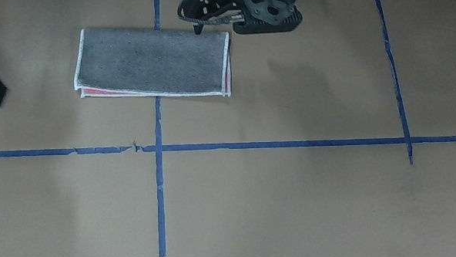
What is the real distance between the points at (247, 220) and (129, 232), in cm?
17.7
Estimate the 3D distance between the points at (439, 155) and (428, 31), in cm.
23.1
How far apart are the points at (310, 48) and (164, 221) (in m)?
0.384
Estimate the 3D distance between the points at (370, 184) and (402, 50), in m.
0.254
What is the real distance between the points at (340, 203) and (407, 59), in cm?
28.8
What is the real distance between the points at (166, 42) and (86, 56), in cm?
13.5
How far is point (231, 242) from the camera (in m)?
0.782
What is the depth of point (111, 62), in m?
0.884
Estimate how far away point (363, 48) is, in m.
0.922
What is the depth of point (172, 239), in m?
0.780
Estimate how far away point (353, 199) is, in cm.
81.1
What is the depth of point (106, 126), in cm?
84.3
